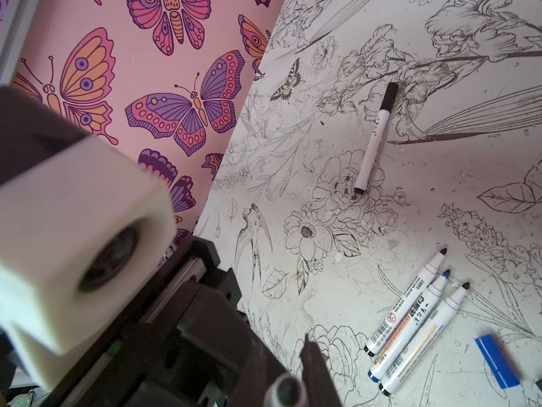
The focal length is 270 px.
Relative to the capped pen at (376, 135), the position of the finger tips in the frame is lower.
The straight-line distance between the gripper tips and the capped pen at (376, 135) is 29.9 centimetres.
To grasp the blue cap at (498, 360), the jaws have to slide right.
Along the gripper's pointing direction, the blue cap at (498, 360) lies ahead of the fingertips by 7.4 centimetres.
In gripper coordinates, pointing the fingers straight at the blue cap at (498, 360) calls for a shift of 16.8 centimetres to the right and 10.9 centimetres down.
